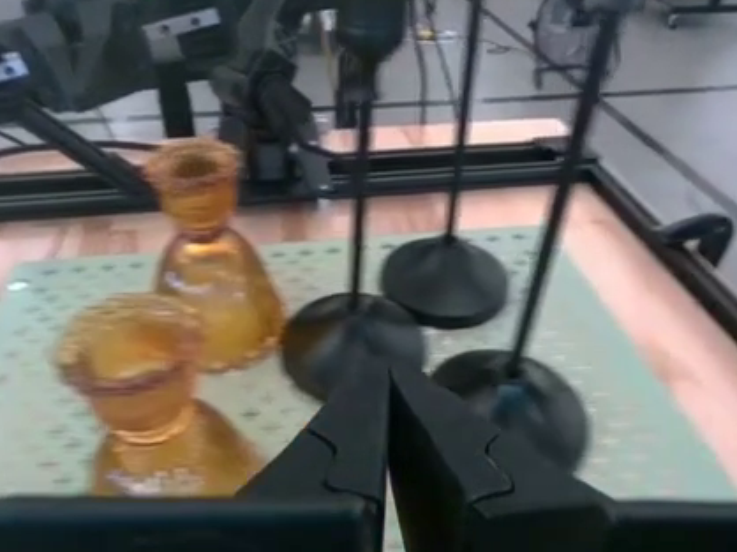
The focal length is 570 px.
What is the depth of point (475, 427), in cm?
7.5
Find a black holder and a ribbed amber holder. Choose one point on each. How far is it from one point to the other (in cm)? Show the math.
Black holder: at (443, 281), depth: about 27.7 cm
Ribbed amber holder: at (212, 270), depth: about 24.7 cm
Offset in the image plane: about 10.5 cm
Depth offset = 27.7 - 24.7 = 3.0 cm
Distance = sqrt(offset in the image plane^2 + depth offset^2) = sqrt(10.5^2 + 3.0^2) = 10.9 cm
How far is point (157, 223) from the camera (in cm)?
60.1
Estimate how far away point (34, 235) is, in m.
0.584
